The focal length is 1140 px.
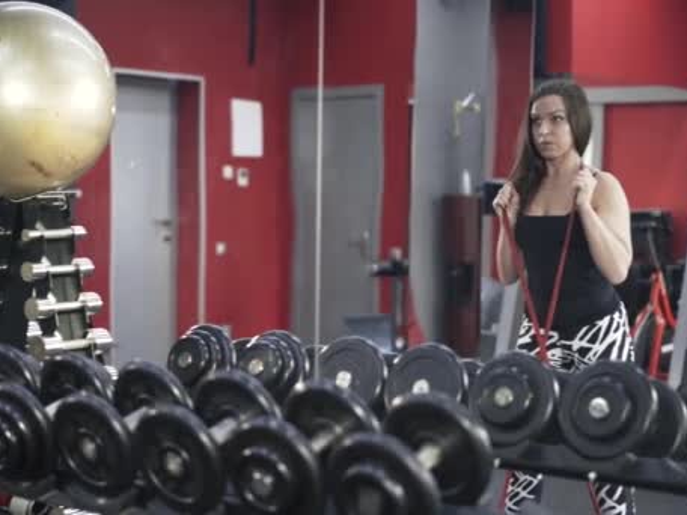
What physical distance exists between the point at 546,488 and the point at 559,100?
4.86 feet

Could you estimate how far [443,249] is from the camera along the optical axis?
12.9 ft

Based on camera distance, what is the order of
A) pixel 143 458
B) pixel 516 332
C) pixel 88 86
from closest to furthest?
pixel 143 458
pixel 88 86
pixel 516 332

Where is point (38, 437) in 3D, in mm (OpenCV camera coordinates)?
(-478, 282, 1770)

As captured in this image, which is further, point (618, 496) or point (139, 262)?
point (139, 262)

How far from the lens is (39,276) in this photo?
2.57 meters

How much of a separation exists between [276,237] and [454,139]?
2093 millimetres

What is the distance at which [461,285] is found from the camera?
3.93m

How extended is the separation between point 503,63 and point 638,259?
48.6 inches

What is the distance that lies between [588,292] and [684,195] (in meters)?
3.75

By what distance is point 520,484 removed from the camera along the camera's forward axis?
2168 mm

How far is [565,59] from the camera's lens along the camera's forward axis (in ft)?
15.9

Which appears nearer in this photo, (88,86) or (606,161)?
(88,86)

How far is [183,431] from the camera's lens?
1.55 meters

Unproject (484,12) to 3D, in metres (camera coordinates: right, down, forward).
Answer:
(0.46, -0.80, 3.75)

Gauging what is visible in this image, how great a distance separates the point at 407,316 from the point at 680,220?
1839 millimetres

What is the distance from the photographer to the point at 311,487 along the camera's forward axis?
1467mm

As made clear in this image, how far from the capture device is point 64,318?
2653 millimetres

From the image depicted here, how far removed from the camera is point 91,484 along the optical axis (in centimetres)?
171

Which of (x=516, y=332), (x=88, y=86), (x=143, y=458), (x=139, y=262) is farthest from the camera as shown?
(x=139, y=262)

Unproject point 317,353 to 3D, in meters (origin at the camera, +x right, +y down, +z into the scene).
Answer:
(-0.06, 0.20, 2.39)

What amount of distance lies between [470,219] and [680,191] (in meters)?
2.26

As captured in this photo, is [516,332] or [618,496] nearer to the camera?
[618,496]
